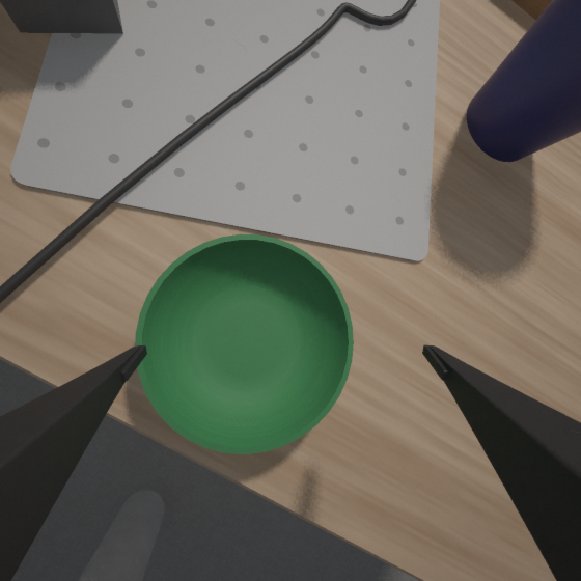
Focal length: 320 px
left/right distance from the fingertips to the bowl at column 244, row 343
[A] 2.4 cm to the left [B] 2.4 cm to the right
[A]
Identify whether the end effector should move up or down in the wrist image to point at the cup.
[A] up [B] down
[A]
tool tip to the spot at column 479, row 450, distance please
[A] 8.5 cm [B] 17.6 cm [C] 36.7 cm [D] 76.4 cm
[B]
